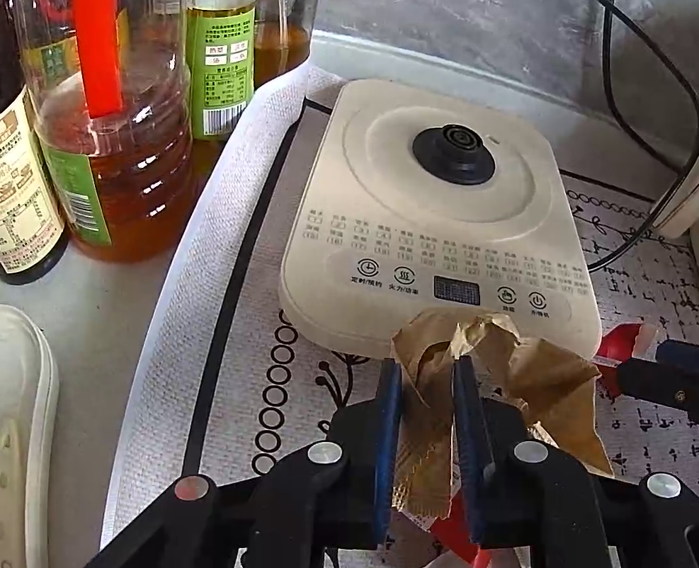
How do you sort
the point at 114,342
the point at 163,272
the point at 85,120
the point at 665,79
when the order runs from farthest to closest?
the point at 665,79, the point at 163,272, the point at 114,342, the point at 85,120

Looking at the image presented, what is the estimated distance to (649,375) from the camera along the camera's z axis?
159 mm

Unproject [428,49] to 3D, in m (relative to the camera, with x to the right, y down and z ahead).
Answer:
(0.056, -0.184, 0.304)

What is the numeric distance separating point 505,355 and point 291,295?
0.10 meters

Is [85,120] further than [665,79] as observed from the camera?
No

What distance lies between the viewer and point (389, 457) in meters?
0.08

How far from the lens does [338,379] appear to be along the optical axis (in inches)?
7.95

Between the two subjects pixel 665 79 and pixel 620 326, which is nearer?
pixel 620 326

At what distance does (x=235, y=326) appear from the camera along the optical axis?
0.686 feet

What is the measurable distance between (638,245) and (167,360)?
0.34 meters

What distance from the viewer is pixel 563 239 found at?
0.24 m

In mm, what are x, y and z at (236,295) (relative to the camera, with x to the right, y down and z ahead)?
(-58, 6, 220)

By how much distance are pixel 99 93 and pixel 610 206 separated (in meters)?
0.37

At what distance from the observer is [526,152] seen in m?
0.29

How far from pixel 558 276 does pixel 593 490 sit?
18.1cm

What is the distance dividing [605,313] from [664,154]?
0.20m

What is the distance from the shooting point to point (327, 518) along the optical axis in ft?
0.23

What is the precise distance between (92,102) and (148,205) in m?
0.07

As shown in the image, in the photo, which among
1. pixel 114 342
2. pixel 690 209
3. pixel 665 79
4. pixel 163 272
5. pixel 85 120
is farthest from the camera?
pixel 665 79

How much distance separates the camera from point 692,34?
0.23m

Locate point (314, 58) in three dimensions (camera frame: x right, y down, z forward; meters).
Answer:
(-0.033, -0.175, 0.311)

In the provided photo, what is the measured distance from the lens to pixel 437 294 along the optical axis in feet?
0.67

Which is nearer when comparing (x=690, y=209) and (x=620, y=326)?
(x=620, y=326)
